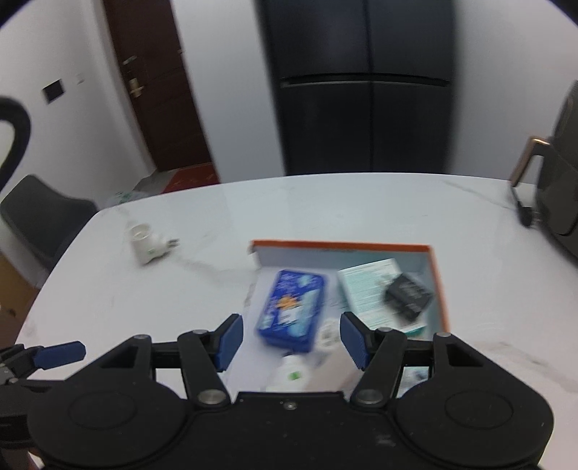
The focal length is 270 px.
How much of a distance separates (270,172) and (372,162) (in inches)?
20.36

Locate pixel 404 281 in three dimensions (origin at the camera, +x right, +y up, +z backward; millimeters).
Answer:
(118, -27, -264)

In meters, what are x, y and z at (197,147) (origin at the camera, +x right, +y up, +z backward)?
(-0.808, 0.935, -2.117)

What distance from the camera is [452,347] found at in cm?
7.6

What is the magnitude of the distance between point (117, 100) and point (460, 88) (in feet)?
7.885

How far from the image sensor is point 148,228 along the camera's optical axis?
0.405 m

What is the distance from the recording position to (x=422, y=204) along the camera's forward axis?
429mm

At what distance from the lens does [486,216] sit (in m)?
0.390

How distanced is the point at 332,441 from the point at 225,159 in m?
1.375

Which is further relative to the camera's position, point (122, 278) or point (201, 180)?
point (201, 180)

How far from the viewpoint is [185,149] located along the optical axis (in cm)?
212.8

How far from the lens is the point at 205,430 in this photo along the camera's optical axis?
0.045 metres

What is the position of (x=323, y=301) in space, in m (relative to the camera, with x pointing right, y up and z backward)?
(0.036, -0.050, -0.293)

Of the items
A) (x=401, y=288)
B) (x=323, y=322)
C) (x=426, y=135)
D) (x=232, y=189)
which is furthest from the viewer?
(x=426, y=135)

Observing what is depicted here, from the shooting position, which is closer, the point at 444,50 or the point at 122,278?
the point at 122,278

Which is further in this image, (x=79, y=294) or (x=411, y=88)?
(x=411, y=88)

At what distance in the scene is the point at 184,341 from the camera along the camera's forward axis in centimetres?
8.6

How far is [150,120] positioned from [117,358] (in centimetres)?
249.6

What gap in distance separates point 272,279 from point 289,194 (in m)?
0.202

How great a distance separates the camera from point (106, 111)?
5.249 feet

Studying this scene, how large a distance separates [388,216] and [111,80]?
2379 millimetres

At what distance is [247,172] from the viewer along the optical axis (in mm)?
1324

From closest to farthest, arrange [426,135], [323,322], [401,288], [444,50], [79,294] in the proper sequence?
[401,288], [323,322], [79,294], [444,50], [426,135]
